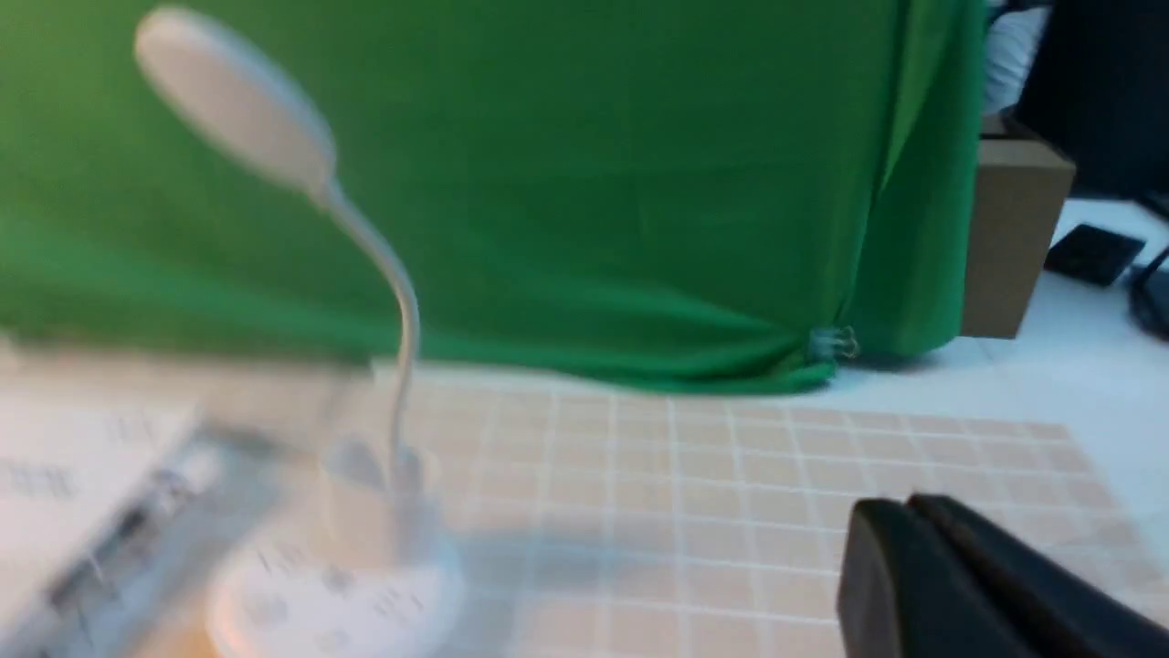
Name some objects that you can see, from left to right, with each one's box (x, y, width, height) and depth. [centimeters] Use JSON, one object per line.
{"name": "green cloth", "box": [0, 0, 984, 392], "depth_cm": 60.6}
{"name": "brown cardboard box", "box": [962, 115, 113, 223], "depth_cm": 67.2}

